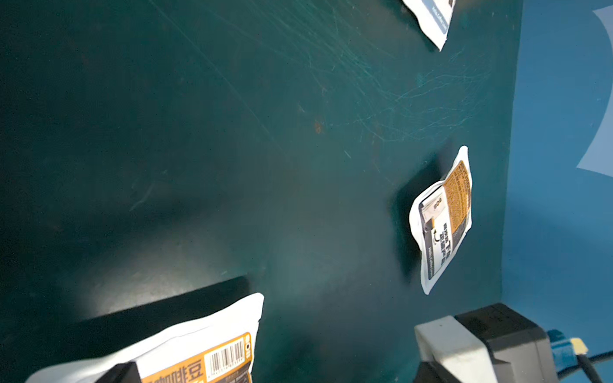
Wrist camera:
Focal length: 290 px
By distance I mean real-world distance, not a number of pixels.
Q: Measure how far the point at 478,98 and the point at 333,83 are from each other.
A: approximately 26.7 cm
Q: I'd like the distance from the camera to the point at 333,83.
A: approximately 18.9 cm
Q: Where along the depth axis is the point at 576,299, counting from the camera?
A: approximately 49.4 cm
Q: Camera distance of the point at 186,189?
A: approximately 12.6 cm
